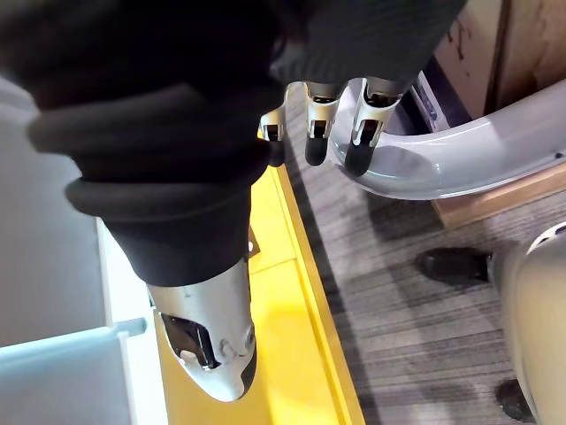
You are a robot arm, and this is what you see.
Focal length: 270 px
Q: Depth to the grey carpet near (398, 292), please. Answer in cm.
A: Along the camera's viewing axis, the grey carpet near (398, 292) is 58.5 cm out.
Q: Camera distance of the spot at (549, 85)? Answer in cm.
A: The camera is separated from the spot at (549, 85) by 11.2 cm.
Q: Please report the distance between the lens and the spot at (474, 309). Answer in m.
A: The spot at (474, 309) is at a depth of 0.511 m.
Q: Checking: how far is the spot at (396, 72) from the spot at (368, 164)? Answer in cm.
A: A string stretched from the spot at (396, 72) to the spot at (368, 164) would measure 6.6 cm.
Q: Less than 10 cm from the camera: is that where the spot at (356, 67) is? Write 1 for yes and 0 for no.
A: 1
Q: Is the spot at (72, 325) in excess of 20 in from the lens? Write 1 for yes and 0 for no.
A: 1
